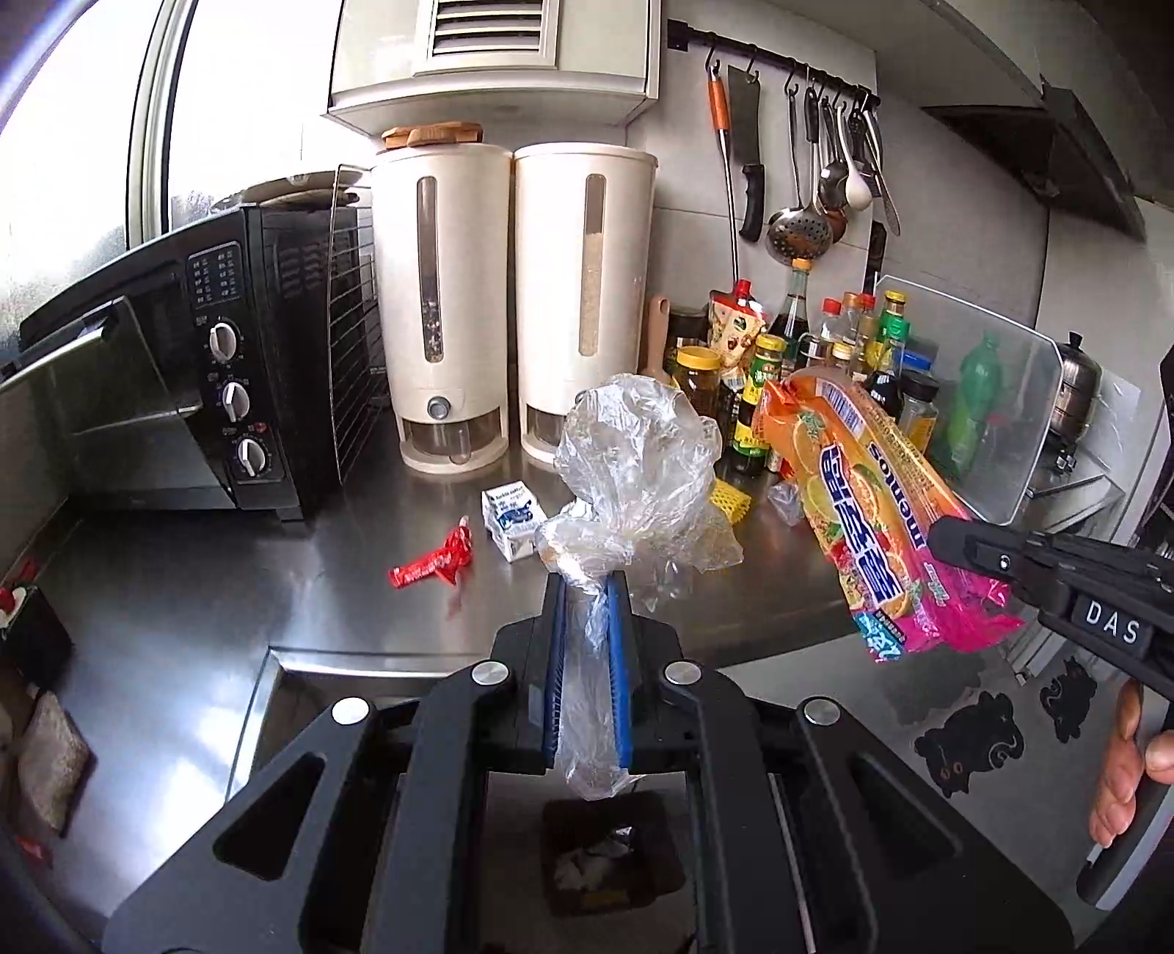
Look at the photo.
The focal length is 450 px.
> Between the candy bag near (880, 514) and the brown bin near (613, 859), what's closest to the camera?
Looks like the candy bag.
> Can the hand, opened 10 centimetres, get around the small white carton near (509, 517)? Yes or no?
yes
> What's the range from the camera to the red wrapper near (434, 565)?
Close to 40.1 centimetres.
